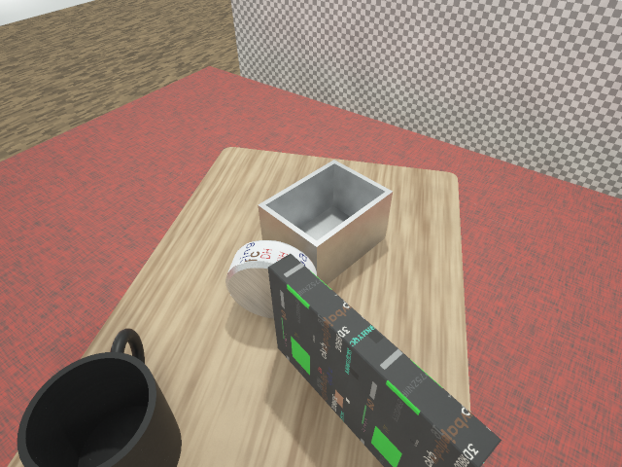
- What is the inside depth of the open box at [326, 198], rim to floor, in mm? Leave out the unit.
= 66
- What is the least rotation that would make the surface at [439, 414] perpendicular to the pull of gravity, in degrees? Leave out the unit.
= 0
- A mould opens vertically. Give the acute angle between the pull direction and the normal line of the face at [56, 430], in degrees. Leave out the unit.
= 89
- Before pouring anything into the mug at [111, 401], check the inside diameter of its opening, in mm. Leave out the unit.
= 76
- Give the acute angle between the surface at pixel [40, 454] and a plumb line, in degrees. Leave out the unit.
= 0
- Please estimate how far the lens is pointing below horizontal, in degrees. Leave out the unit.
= 44
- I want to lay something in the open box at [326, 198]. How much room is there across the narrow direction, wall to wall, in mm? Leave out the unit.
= 77
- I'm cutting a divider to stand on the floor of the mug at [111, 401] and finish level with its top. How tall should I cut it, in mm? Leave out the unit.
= 77
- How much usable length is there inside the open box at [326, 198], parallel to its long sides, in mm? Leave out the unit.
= 108
